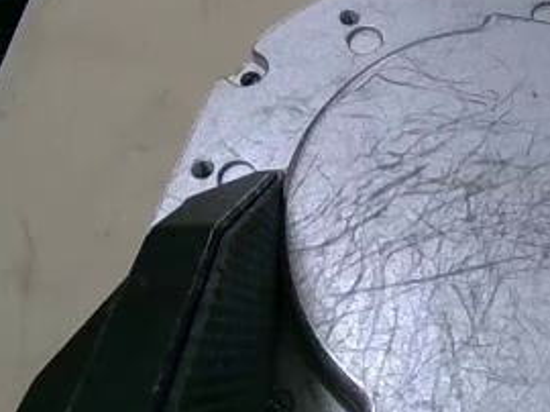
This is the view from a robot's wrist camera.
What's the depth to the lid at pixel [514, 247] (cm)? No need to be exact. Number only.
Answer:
9
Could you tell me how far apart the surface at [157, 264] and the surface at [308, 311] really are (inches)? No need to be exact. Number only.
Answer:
1
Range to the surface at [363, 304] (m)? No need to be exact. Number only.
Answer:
0.09
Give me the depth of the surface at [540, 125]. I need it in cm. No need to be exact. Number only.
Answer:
10
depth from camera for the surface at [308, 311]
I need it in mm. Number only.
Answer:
94
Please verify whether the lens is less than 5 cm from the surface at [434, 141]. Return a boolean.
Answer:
False
